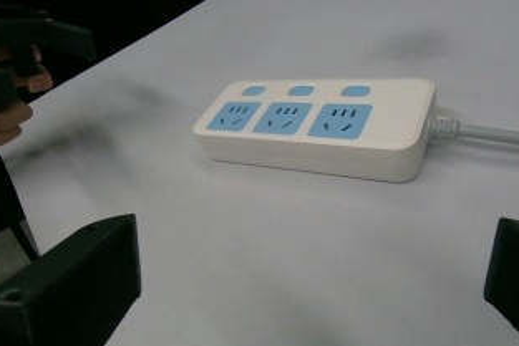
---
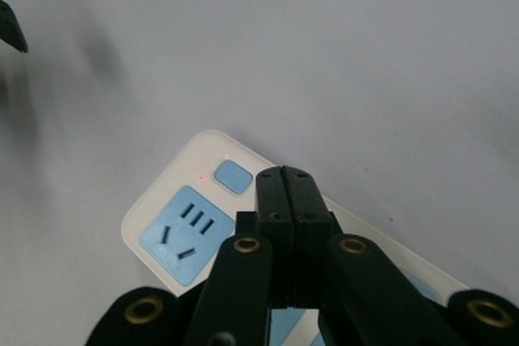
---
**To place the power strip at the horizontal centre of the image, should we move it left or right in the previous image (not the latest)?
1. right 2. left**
2.

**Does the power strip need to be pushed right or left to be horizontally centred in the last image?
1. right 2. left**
1.

